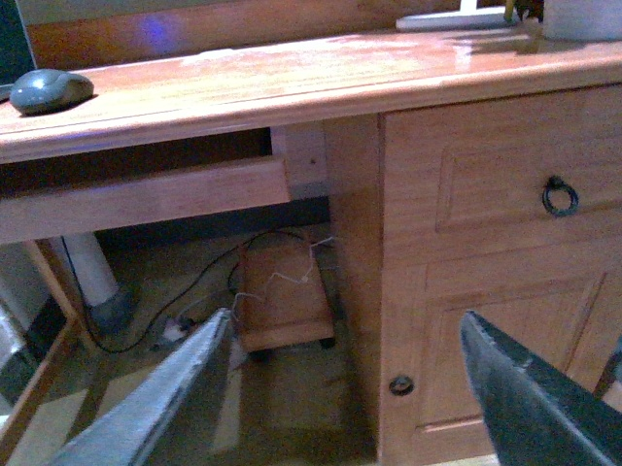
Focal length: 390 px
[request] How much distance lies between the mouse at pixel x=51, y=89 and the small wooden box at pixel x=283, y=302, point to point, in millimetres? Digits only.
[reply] 789
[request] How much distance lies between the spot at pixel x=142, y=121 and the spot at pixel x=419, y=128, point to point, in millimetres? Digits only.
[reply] 263
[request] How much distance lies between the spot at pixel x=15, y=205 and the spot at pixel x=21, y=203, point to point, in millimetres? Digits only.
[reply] 7
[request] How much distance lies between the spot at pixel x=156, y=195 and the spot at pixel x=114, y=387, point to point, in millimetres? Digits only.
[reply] 837
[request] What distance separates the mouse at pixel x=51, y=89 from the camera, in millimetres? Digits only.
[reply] 391
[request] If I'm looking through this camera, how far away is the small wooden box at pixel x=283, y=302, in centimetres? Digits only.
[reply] 108.3
